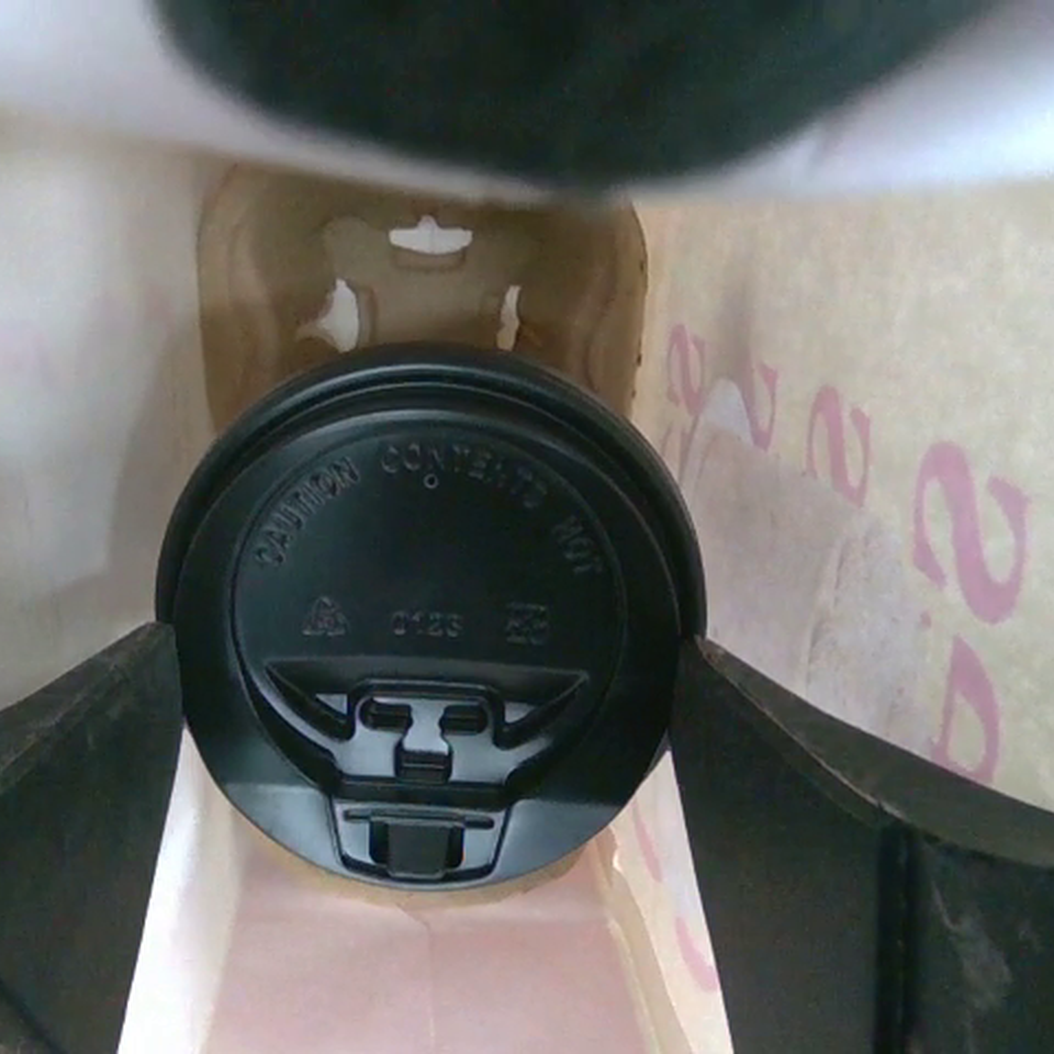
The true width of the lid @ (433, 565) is 78mm.
